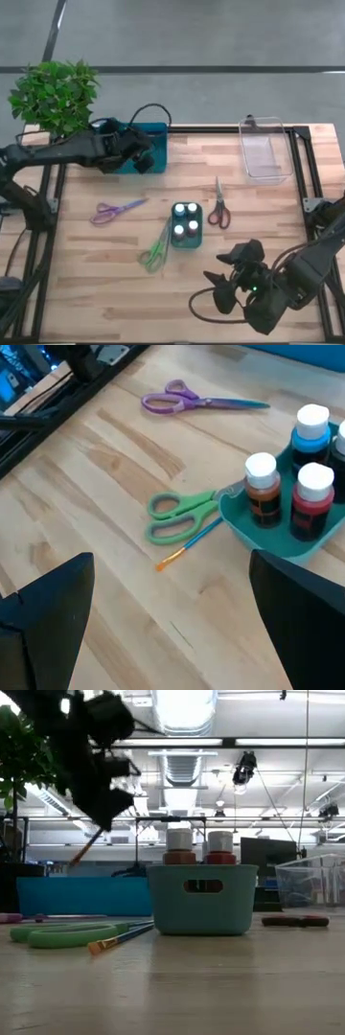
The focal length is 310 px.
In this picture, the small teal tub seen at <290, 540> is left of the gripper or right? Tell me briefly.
Hmm, right.
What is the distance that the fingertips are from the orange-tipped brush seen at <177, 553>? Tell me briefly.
The fingertips are 26.9 cm from the orange-tipped brush seen at <177, 553>.
